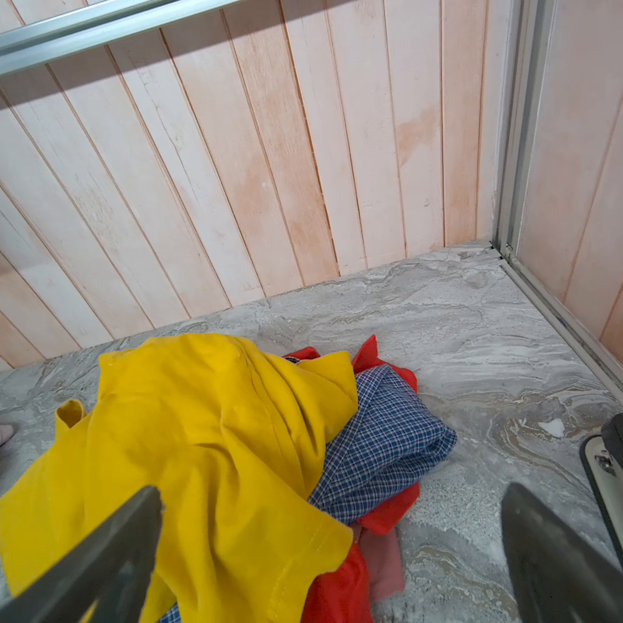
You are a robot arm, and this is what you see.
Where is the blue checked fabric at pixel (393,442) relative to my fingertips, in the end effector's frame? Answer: right by 5.6 cm, then down by 14.2 cm, then forward by 15.3 cm
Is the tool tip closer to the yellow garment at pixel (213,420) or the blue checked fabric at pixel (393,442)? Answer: yellow garment
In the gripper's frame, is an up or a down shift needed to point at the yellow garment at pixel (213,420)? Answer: down
